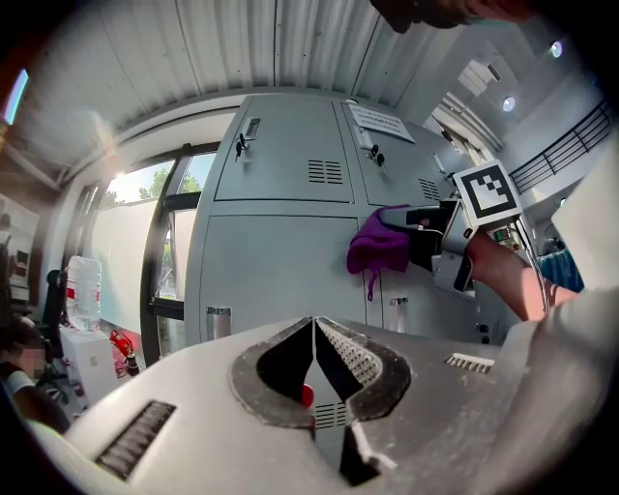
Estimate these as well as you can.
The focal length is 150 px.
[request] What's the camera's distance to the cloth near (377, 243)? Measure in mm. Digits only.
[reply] 205
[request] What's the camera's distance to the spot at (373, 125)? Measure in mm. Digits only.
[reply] 346
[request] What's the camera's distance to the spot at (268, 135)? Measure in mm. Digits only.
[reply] 284
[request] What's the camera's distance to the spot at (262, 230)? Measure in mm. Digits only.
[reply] 226
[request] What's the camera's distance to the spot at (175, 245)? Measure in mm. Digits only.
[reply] 903
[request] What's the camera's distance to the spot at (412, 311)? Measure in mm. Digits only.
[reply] 221
